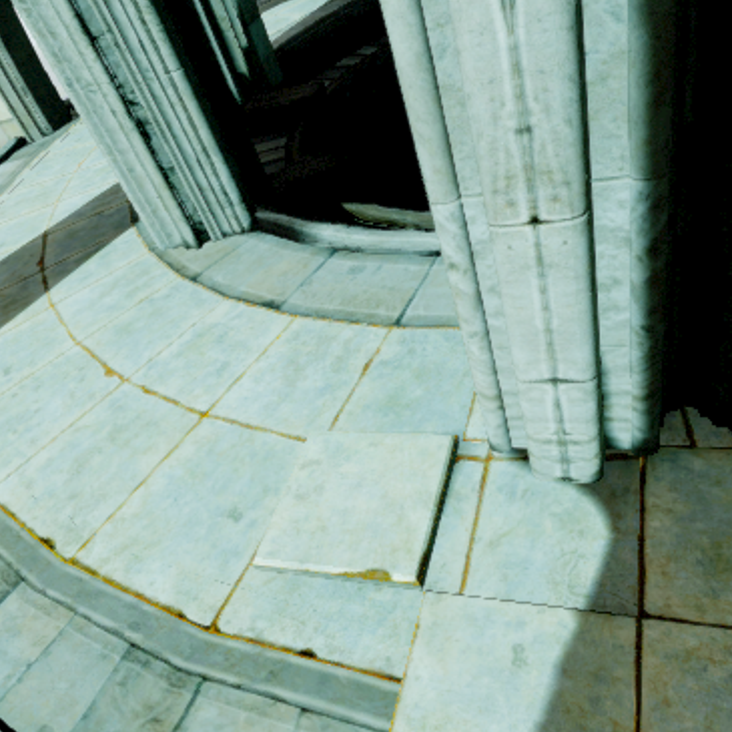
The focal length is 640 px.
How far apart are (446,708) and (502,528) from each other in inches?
30.5

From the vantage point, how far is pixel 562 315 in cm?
213

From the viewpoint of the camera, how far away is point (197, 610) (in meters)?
2.77

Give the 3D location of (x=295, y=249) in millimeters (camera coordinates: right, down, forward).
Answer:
(-530, -855, 4969)

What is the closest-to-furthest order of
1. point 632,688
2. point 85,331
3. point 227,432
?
point 632,688
point 227,432
point 85,331

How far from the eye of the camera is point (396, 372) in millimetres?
3581

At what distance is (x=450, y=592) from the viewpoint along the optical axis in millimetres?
2488

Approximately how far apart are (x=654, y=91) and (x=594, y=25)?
23 cm

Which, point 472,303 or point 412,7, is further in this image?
point 472,303

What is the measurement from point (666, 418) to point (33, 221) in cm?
686

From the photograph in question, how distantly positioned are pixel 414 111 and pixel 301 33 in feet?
28.2

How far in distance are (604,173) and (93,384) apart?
3.62 meters

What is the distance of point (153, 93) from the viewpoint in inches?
188

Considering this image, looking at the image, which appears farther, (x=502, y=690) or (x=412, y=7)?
(x=502, y=690)

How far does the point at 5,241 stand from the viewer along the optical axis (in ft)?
23.0

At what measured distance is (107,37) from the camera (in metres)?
4.51

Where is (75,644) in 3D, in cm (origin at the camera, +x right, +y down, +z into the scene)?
(-132, 127, 283)

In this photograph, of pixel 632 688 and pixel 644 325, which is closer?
pixel 632 688

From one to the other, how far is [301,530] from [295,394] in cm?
103

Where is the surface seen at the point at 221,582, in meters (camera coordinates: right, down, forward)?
(-0.66, 0.99, 2.85)

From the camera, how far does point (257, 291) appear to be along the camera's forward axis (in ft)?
15.3

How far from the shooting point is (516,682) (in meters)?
2.13

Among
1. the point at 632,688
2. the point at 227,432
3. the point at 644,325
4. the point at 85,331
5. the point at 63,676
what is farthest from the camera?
the point at 85,331
